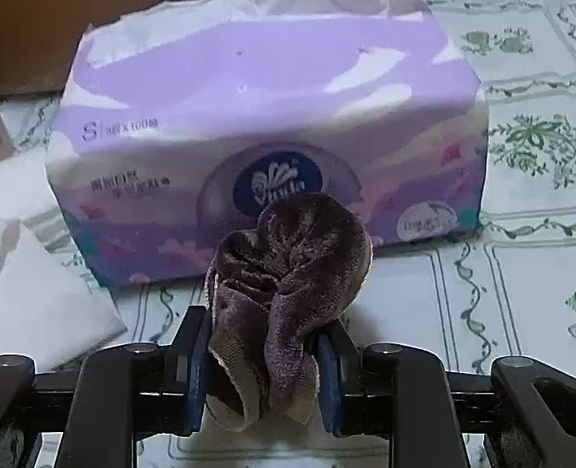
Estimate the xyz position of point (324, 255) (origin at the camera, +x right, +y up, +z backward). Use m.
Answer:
(0.009, -0.005, -0.139)

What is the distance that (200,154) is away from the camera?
0.169 metres

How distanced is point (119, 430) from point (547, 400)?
6.8 cm

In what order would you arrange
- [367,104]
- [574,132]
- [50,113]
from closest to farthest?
[367,104]
[574,132]
[50,113]

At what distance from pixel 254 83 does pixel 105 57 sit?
5.9 cm

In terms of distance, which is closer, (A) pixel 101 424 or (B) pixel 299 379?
(A) pixel 101 424

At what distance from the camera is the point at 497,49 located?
284mm

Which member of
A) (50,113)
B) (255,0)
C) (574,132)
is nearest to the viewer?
(255,0)

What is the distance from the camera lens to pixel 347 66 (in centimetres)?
17.2

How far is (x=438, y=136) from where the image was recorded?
0.559ft

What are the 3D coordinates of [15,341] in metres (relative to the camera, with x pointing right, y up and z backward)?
(-0.088, -0.037, -0.179)

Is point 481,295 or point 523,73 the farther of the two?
point 523,73

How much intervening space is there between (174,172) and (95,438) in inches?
4.22

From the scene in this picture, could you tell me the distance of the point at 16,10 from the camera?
271 millimetres

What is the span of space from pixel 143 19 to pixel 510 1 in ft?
0.738

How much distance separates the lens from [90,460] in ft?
0.231

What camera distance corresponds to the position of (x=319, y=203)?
0.477 ft

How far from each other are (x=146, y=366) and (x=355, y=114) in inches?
3.80

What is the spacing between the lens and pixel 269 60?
0.576 ft

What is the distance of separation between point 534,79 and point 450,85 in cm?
12.3

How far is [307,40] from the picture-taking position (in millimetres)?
179

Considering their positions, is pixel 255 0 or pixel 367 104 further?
pixel 255 0

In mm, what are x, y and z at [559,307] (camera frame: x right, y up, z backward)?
(87, -25, -177)
